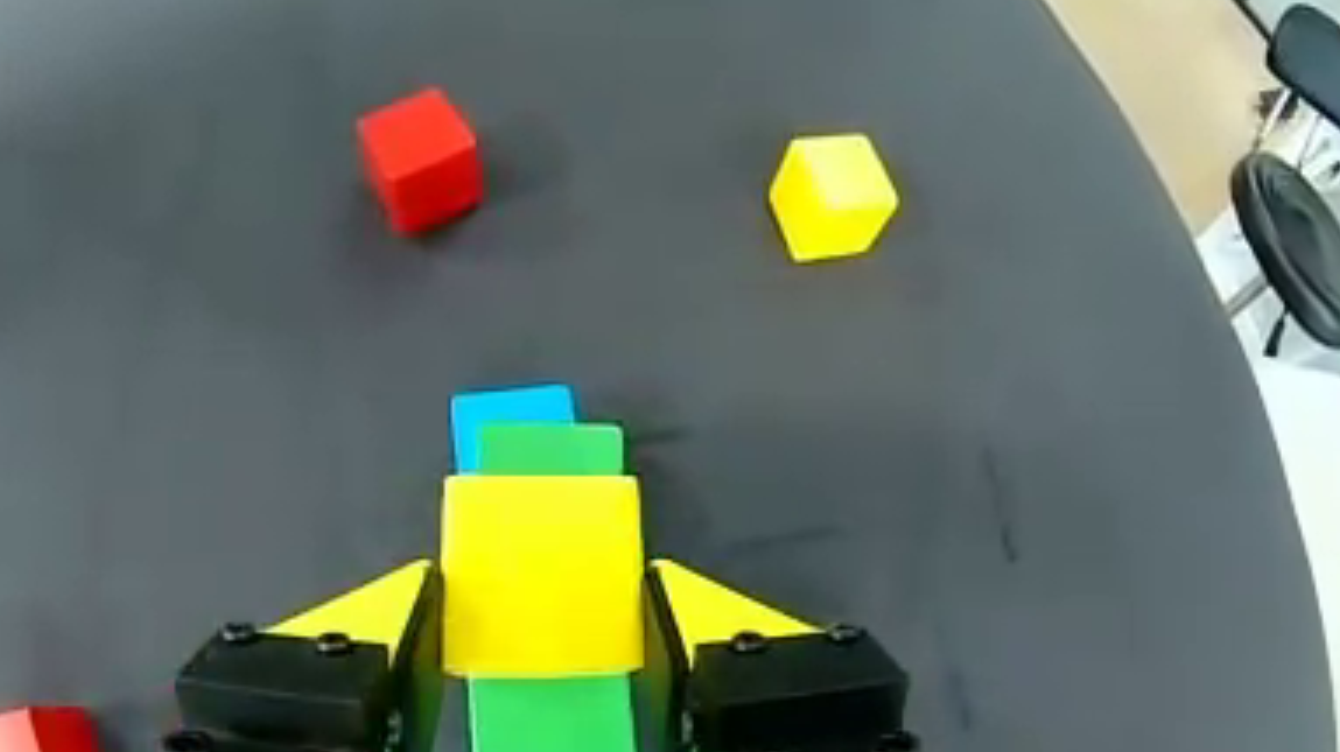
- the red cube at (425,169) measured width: 35 mm
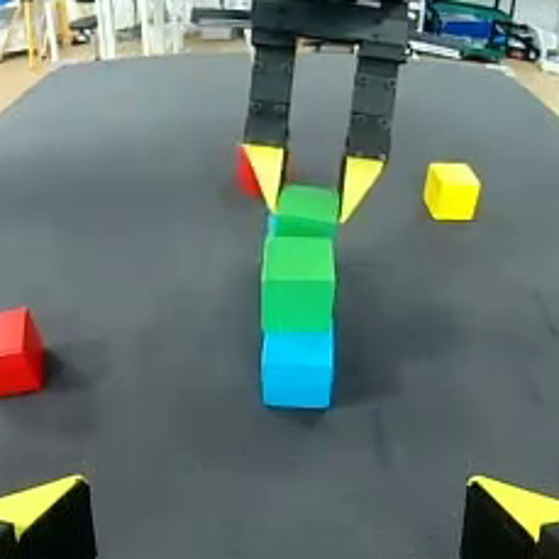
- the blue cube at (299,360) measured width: 30 mm
